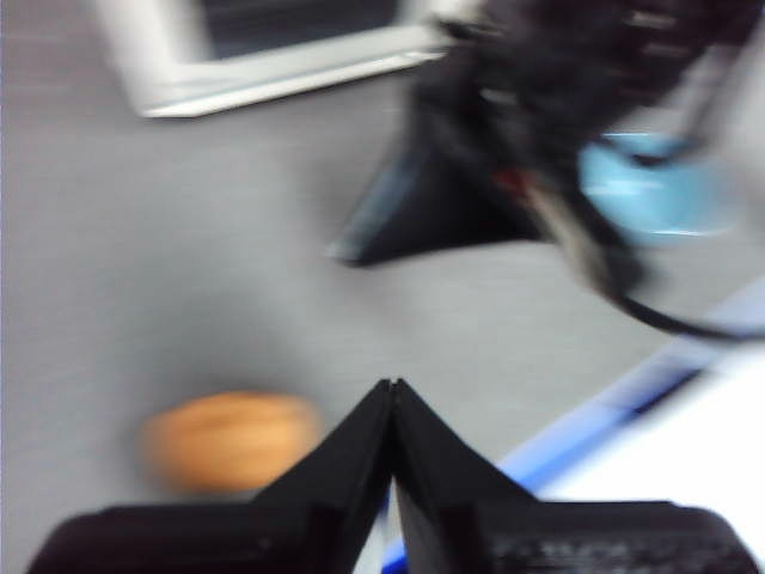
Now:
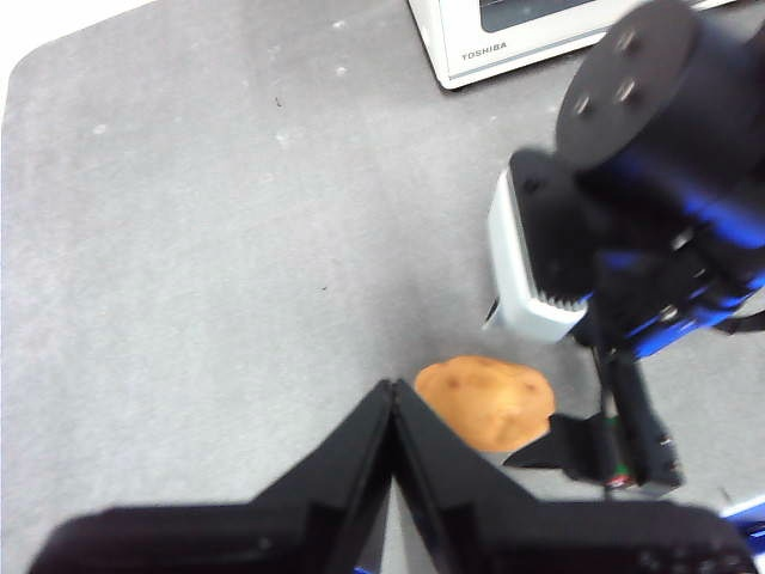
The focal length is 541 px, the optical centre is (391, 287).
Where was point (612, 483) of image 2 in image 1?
hidden
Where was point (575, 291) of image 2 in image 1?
moved
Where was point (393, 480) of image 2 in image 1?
on the gripper
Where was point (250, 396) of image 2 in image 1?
out of view
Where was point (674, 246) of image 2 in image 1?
moved
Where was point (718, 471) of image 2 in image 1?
hidden
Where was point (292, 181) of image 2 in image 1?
out of view
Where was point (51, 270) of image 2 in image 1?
out of view
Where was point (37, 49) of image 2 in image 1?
out of view
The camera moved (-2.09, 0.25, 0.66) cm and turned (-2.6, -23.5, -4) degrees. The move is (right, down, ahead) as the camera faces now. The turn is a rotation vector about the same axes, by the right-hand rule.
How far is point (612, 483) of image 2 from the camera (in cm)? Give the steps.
Match in image 1: hidden, so can't triangulate
Estimated depth ≈ 24.8 cm
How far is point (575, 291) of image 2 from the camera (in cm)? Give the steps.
Match in image 1: it moved, so can't triangulate
Estimated depth ≈ 20.5 cm
